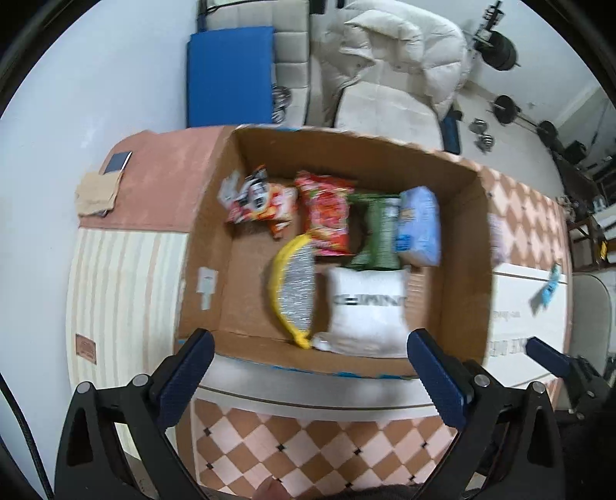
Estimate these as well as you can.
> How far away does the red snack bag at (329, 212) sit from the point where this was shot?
around 0.300 m
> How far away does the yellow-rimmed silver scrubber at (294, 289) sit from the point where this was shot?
around 0.268 m
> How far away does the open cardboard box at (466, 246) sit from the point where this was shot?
around 0.274 m
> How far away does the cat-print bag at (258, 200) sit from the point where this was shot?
around 0.277 m
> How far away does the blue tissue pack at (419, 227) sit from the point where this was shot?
around 0.273 m
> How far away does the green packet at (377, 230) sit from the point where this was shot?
around 0.281 m
